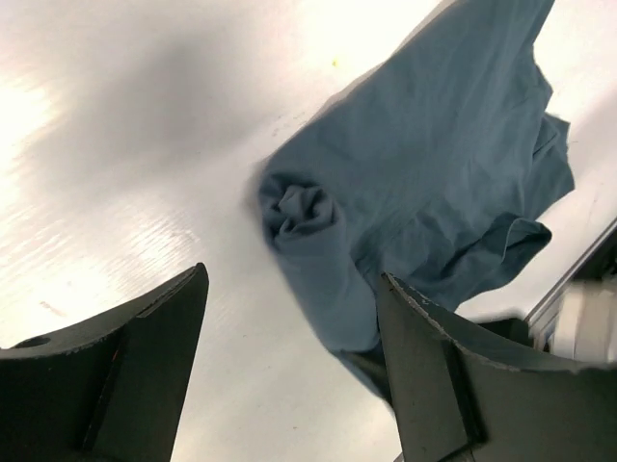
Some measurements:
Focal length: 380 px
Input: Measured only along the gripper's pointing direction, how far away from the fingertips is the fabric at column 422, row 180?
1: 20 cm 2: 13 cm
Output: 2
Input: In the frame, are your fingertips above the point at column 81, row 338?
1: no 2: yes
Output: 2
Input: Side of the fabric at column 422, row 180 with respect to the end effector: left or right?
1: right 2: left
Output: 1
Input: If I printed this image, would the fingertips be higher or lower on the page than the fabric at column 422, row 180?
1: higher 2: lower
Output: 2
